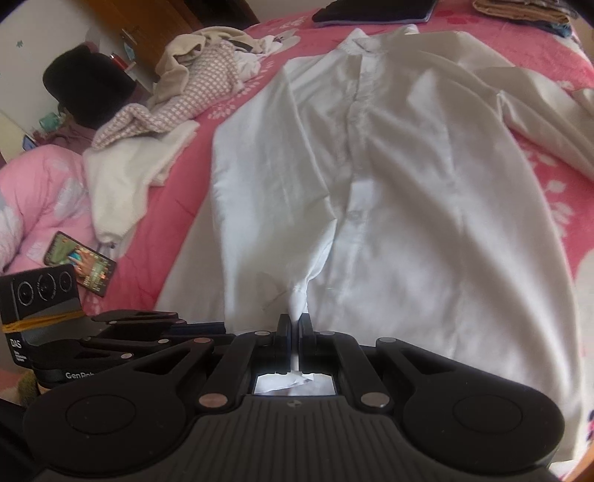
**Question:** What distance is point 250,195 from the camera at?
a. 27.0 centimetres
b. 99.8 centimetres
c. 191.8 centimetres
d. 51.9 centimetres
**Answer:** a.

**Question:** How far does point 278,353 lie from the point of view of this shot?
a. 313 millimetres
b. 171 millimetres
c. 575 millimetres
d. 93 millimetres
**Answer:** d.

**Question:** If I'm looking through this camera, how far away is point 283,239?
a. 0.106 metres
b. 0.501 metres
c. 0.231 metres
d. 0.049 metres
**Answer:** c.

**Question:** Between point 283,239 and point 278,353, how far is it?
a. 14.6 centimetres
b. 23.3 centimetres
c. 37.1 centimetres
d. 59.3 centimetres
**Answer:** a.

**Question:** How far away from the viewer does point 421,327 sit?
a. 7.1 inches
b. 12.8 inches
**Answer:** a.

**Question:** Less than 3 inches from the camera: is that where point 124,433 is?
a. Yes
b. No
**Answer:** a.

